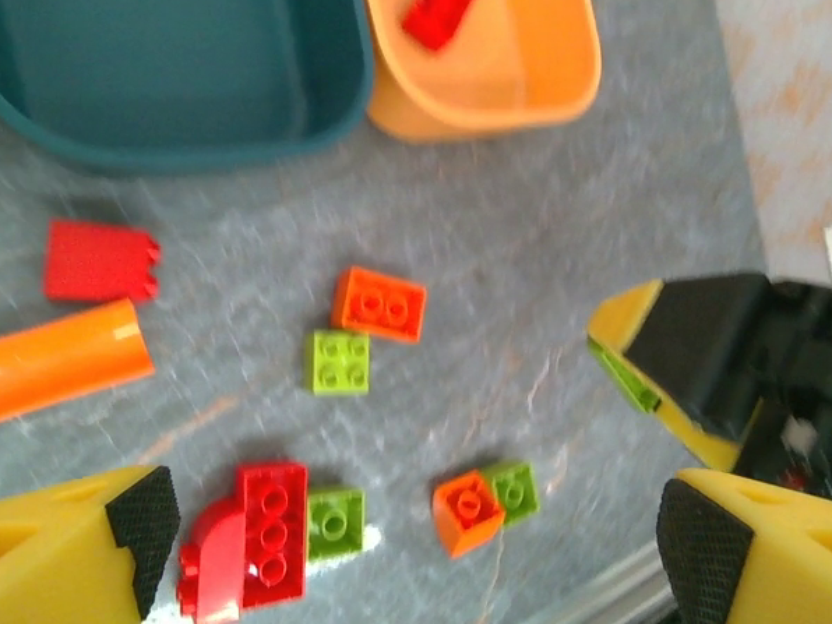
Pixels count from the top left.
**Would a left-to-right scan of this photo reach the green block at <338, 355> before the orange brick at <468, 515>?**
yes

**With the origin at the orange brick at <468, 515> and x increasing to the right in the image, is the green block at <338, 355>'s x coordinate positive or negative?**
negative

